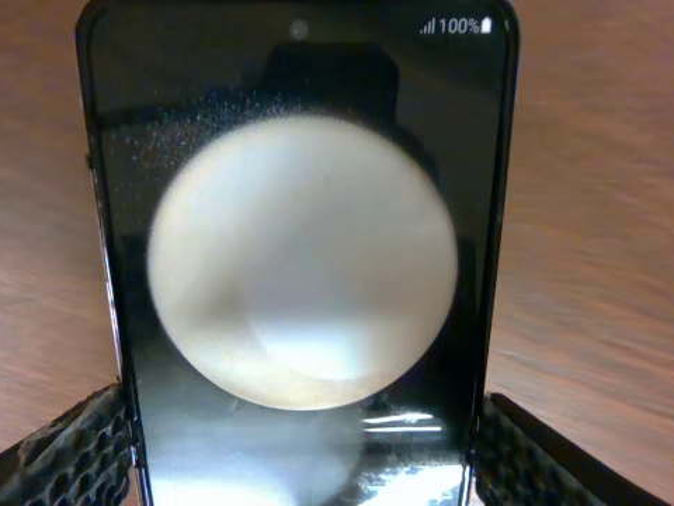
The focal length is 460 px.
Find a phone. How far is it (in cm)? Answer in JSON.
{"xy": [393, 69], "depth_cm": 7.5}
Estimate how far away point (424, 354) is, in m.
0.088
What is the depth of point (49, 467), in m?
0.065
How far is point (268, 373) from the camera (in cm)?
8.8
